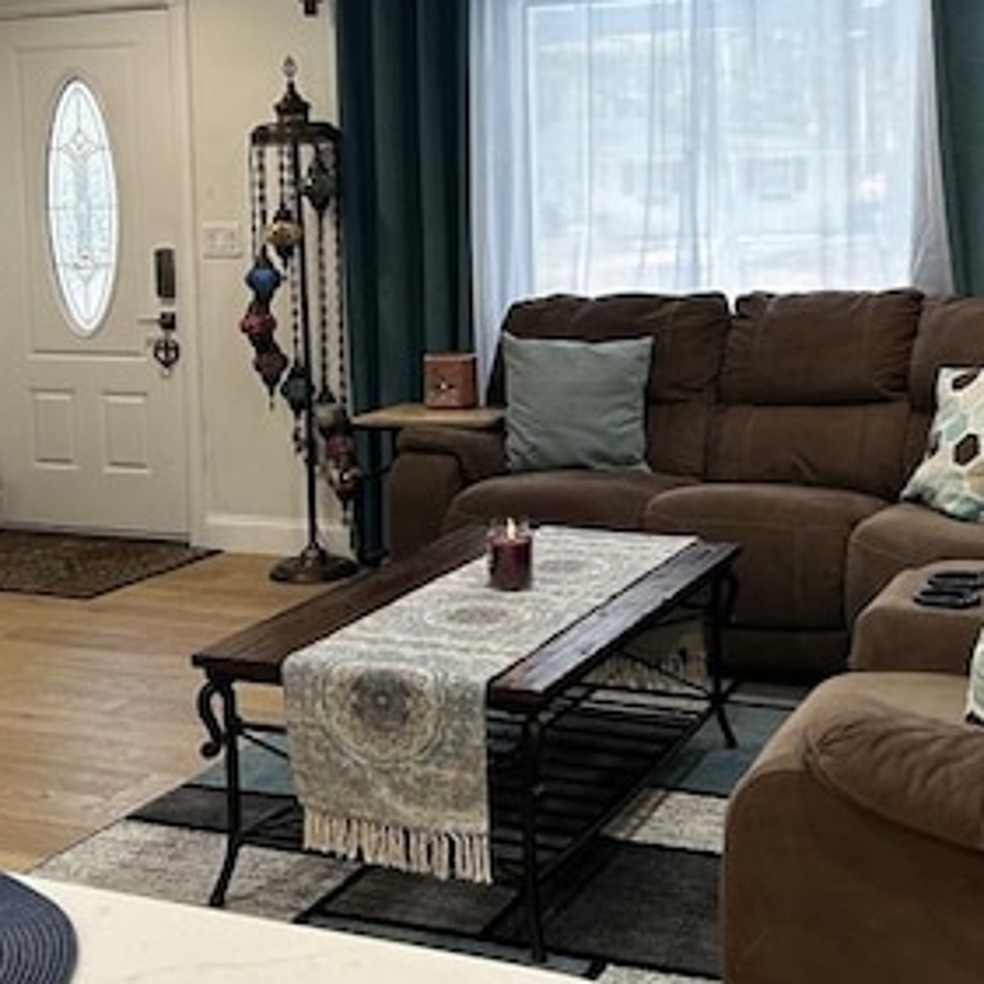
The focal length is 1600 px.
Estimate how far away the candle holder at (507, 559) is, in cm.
339.6
